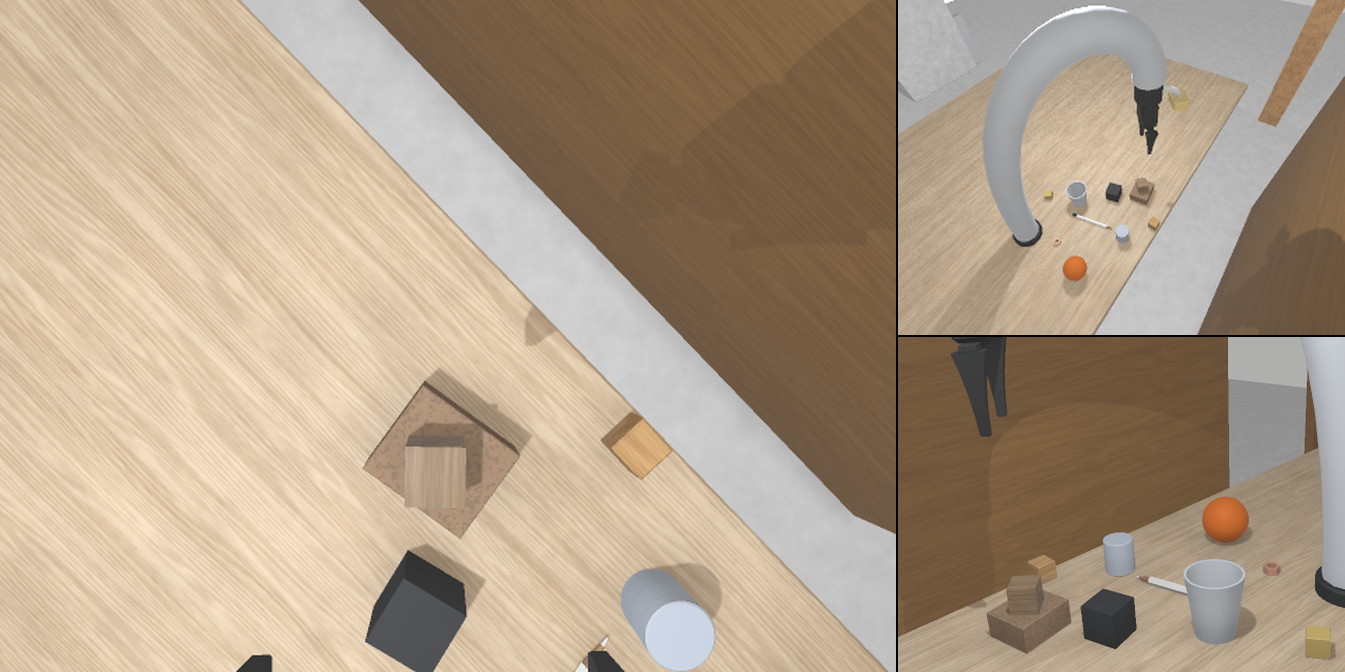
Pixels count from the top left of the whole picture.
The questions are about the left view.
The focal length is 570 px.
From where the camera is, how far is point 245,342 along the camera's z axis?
1.216 ft

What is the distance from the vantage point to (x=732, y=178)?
68.0 centimetres

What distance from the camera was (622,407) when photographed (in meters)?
0.374

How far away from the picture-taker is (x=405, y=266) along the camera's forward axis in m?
0.372

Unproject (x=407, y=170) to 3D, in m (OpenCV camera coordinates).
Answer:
(-0.088, -0.367, 1.258)

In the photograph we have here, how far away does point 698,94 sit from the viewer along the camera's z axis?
61.5cm

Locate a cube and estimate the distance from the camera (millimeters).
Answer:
[435, 473], 307 millimeters

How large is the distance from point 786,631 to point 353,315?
1.164 ft

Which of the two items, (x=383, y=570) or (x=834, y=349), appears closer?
(x=383, y=570)

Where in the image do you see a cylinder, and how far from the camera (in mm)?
(668, 621), 328 mm

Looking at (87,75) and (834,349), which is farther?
(834,349)

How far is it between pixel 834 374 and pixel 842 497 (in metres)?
0.571

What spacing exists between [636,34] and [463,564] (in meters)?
0.572

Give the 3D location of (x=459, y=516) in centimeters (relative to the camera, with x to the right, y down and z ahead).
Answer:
(0.7, 10.8, 34.0)

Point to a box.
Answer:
(445, 422)

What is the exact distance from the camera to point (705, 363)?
4.168 ft

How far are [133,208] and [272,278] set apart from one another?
0.330 feet

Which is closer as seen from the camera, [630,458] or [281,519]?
[630,458]

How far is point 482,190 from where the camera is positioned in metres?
1.261

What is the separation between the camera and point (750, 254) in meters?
0.780
